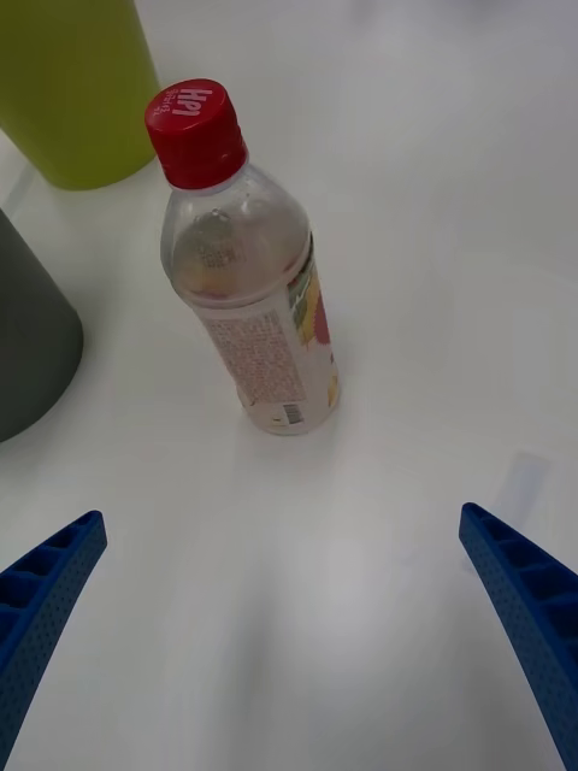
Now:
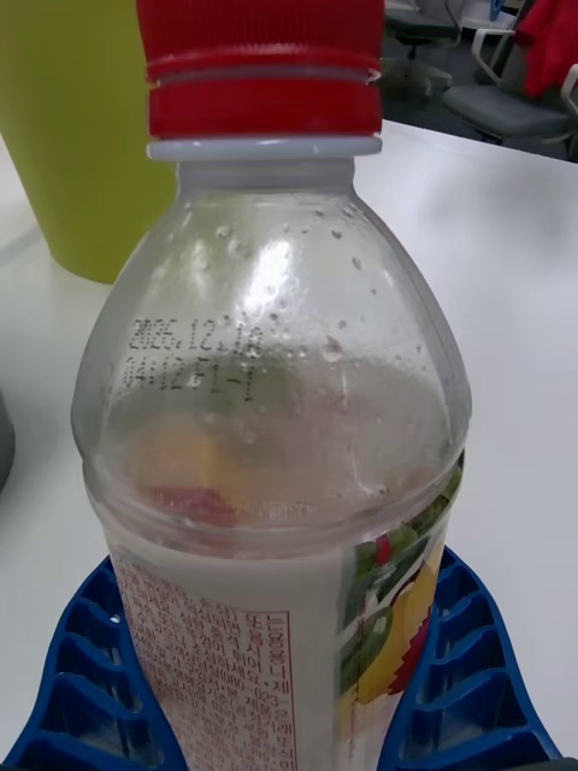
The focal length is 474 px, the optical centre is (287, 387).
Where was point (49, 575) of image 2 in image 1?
[130, 380]
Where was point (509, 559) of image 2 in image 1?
[442, 276]
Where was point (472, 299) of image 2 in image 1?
[401, 84]
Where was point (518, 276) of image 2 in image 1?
[444, 44]
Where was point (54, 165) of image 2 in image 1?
[16, 98]
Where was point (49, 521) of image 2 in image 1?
[118, 352]
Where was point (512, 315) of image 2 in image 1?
[438, 85]
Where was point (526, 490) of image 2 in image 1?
[454, 225]
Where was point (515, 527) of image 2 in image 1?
[446, 253]
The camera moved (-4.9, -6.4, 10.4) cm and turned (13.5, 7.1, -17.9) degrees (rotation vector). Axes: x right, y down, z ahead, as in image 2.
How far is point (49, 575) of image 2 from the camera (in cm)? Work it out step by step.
In image 1: (130, 380)
Lens distortion: small
Corrected for the turn = (130, 380) rotated by (-13.5, -7.1, 17.9) degrees = (53, 433)
Disparity in y = 433 - 575 = -142 px
Pixels from centre = 433 - 387 = 46 px
Depth = (focal length * move down - pixels from centre * move ahead) / disparity = (474 * (-6.4) - 46 * 10.4) / (-142) = (-3033.6 - 478.4) / (-142) = -3512 / (-142) = 24.7 cm
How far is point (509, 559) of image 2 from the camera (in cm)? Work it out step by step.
In image 1: (442, 276)
Lens distortion: small
Corrected for the turn = (442, 276) rotated by (-13.5, -7.1, 17.9) degrees = (386, 431)
Disparity in y = 431 - 559 = -128 px
Pixels from centre = 431 - 387 = 44 px
Depth = (focal length * move down - pixels from centre * move ahead) / disparity = (474 * (-6.4) - 44 * 10.4) / (-128) = (-3033.6 - 457.6) / (-128) = -3491.2 / (-128) = 27.3 cm
